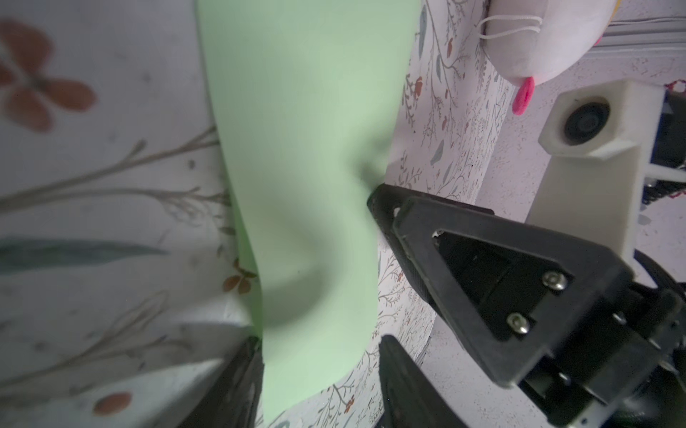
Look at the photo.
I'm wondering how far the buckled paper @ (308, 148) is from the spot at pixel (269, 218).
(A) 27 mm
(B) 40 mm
A
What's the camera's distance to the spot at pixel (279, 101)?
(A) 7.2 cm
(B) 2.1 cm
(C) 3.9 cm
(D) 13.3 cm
A
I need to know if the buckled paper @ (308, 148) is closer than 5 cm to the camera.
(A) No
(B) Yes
A
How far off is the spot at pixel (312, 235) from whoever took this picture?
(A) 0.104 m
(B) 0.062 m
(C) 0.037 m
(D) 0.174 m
A
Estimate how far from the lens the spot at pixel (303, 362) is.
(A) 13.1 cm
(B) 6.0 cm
A
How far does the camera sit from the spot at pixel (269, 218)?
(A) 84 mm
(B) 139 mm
A
